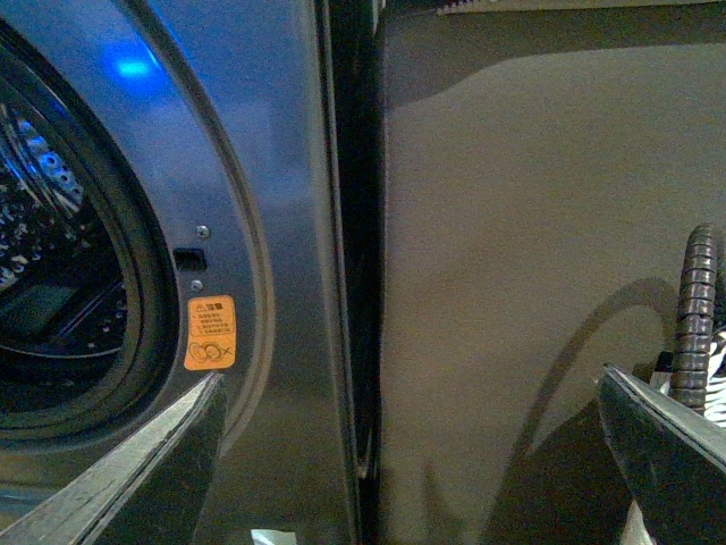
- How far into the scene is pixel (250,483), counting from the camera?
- 37.9 centimeters.
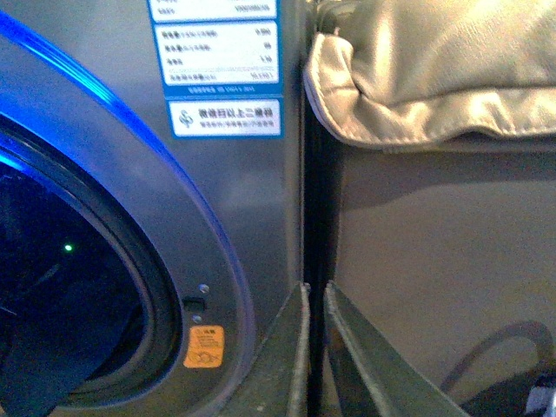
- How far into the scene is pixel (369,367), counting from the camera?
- 6.8 centimeters.
